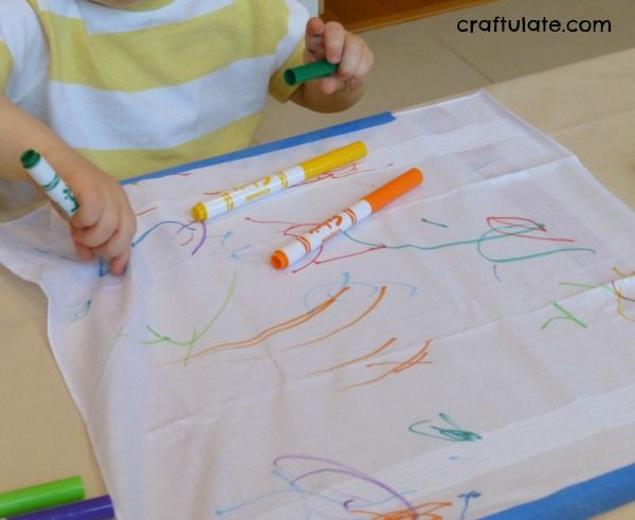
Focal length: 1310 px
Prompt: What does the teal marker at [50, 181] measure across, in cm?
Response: Roughly 1.2 cm.

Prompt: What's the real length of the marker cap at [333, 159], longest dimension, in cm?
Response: Roughly 4.8 cm.

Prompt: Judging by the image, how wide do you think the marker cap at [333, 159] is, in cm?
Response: Roughly 1.3 cm.

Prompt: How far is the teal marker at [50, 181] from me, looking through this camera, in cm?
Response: Roughly 78.6 cm.

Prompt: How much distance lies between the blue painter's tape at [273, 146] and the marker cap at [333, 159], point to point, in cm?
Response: Roughly 5.3 cm.

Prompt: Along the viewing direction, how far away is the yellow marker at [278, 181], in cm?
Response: Roughly 93.2 cm.

